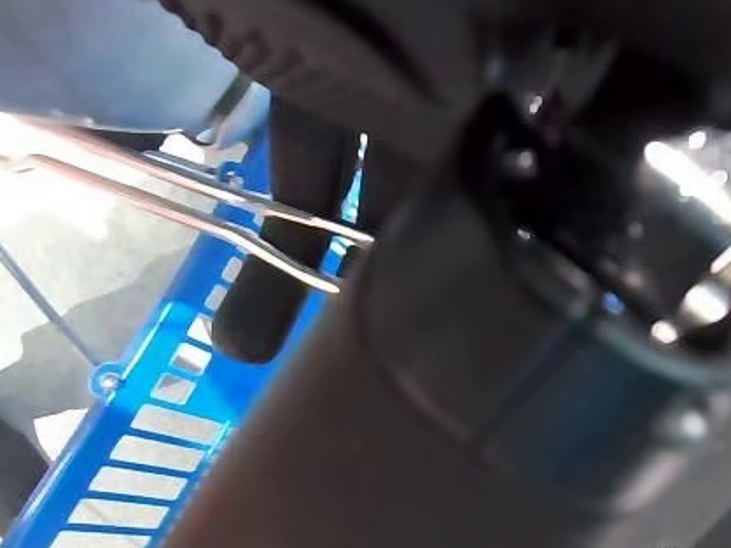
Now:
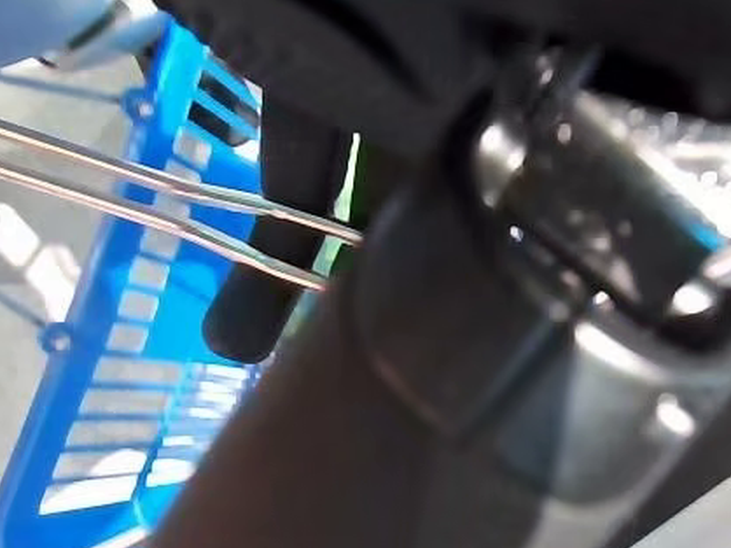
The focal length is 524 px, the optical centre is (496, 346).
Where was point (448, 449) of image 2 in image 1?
on the gripper
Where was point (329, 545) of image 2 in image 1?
on the gripper
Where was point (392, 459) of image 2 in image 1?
on the gripper
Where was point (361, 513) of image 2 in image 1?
on the gripper
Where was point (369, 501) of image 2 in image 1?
on the gripper
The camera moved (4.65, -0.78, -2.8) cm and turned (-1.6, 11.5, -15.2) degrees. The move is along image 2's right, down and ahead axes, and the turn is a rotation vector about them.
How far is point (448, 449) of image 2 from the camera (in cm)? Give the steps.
Match in image 1: it moves with the camera, so can't triangulate
Depth ~ 4.5 cm
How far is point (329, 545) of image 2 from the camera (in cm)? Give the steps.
Match in image 1: it moves with the camera, so can't triangulate
Depth ~ 4.6 cm
